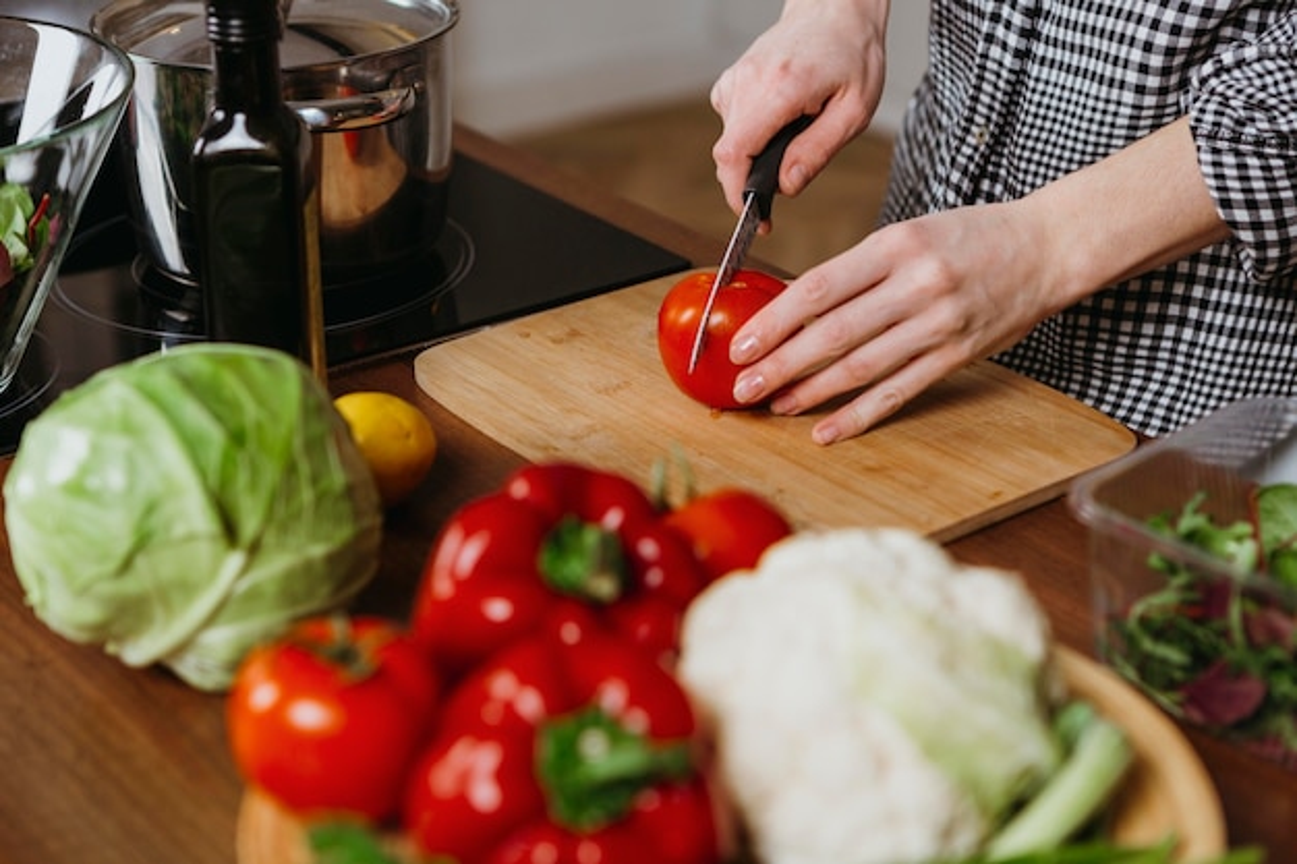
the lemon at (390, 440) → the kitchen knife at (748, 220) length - 9.9 inches.
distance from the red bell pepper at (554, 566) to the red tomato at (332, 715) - 3.9 inches.
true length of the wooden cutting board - 13.2 inches.
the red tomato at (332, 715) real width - 2.9 inches.
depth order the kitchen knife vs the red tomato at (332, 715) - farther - The kitchen knife.
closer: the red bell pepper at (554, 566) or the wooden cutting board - The red bell pepper.
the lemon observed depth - 41.8 inches.
